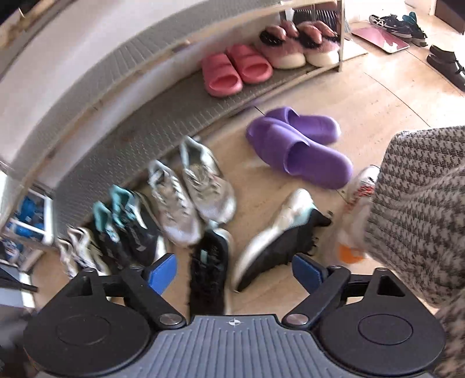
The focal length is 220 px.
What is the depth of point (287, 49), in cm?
51.6
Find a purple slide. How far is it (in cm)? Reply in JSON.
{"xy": [283, 147], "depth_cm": 42.8}
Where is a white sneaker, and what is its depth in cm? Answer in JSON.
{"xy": [176, 214], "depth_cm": 49.4}
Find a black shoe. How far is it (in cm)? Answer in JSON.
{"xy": [209, 297], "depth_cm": 37.4}
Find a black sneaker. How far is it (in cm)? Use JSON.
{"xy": [133, 214], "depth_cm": 48.0}
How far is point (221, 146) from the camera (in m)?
0.592
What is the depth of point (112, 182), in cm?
58.6
